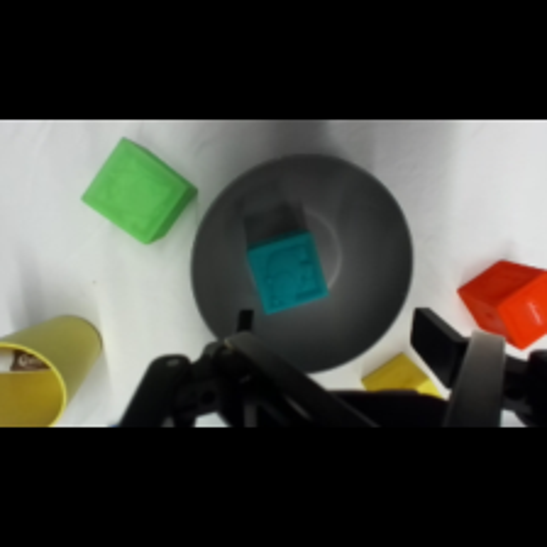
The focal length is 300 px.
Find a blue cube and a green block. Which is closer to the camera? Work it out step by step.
Blue cube: at (286, 272), depth ≈ 24.4 cm
Green block: at (135, 191), depth ≈ 21.1 cm
Depths: 21.1 < 24.4
Closer to the camera: green block
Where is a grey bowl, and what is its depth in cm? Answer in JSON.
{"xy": [362, 235], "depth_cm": 27.3}
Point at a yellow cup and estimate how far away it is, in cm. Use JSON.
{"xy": [69, 345], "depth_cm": 24.2}
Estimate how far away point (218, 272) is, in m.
0.264
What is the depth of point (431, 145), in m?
0.278
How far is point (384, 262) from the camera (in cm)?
26.0
